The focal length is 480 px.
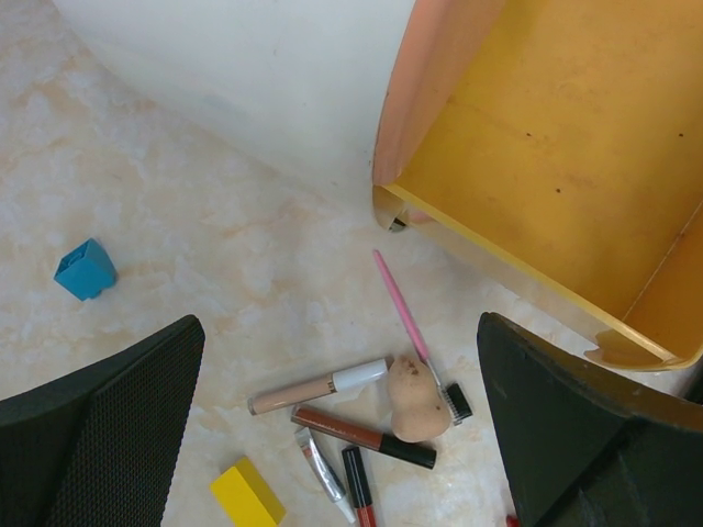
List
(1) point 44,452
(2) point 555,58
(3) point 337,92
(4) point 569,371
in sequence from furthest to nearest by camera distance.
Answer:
1. (2) point 555,58
2. (3) point 337,92
3. (4) point 569,371
4. (1) point 44,452

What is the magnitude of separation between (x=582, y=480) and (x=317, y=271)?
282 millimetres

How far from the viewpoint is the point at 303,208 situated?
1.198 ft

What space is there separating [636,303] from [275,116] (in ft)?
0.622

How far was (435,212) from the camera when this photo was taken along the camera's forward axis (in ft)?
0.588

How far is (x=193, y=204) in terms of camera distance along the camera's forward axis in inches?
14.89

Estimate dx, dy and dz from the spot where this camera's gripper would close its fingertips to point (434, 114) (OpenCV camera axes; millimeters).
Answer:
(36, -77, 35)

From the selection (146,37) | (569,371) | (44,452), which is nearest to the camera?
(44,452)

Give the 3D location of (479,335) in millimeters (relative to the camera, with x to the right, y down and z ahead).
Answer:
(39, 22, 147)

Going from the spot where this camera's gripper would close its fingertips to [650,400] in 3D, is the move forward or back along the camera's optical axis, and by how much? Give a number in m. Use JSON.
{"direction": "back", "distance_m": 0.067}

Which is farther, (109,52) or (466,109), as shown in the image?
(466,109)

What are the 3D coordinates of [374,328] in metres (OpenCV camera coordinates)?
(0.016, 0.048, 0.347)

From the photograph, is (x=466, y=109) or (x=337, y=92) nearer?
(x=337, y=92)

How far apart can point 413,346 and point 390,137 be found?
0.212m

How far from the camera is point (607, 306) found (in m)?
0.234

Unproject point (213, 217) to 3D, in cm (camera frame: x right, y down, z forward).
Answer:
(-11.0, -3.6, 37.4)

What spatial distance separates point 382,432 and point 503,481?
0.285ft

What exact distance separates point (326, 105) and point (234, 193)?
23.3 cm

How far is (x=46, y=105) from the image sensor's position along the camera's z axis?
41.0cm

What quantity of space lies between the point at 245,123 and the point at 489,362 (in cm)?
13.4

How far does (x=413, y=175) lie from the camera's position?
0.255 metres

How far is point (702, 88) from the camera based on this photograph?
0.241m

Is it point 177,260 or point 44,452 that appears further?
point 177,260

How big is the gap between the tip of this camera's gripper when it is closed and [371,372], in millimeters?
192

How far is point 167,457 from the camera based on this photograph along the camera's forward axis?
11.7 centimetres

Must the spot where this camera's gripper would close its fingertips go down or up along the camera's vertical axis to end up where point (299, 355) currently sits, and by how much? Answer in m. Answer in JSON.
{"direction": "down", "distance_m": 0.049}

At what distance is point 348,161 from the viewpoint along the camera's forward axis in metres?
0.173
